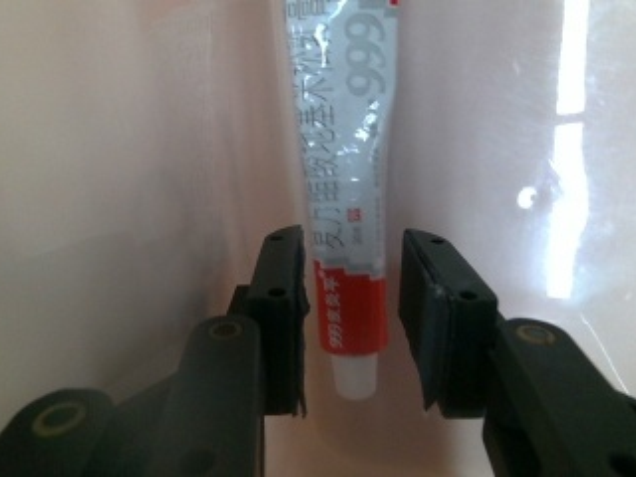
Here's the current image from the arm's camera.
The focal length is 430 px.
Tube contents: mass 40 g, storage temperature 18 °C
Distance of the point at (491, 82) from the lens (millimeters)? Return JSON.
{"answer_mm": 117}
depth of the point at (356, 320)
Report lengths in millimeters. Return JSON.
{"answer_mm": 98}
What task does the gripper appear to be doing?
Picking up a tube
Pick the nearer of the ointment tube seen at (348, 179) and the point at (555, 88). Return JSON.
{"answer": "ointment tube seen at (348, 179)"}
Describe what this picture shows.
Two black gripper jaws are open on either side of a silver and red tube with a white cap and the number 999 on it, against a pale, shiny surface.
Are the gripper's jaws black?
Yes, the gripper's jaws are black.
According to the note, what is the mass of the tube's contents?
40 g
